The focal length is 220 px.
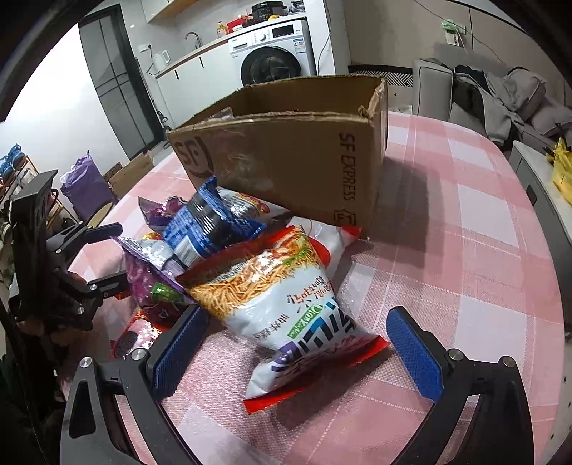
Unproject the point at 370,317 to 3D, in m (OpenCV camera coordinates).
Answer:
(0.057, 0.055, 0.157)

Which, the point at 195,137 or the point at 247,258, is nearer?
the point at 247,258

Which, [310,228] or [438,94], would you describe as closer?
[310,228]

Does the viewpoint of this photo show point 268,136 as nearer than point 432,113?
Yes

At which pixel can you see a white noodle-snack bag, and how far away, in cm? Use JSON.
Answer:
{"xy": [286, 304], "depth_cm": 11.1}

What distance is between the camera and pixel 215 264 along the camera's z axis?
13.7 centimetres

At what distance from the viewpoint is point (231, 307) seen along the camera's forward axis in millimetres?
115

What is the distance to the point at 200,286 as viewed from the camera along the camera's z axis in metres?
0.129

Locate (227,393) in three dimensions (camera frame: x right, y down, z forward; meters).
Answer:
(-0.052, 0.112, 0.134)

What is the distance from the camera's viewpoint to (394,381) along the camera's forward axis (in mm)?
123

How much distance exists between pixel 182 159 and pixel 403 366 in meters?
0.307

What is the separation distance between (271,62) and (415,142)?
5.869ft

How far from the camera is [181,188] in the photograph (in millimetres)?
339

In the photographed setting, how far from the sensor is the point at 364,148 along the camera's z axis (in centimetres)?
12.7

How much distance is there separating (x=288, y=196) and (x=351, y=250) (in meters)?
0.077

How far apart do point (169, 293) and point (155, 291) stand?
13 mm

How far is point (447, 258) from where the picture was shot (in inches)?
6.85

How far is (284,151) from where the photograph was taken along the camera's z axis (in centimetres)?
15.9
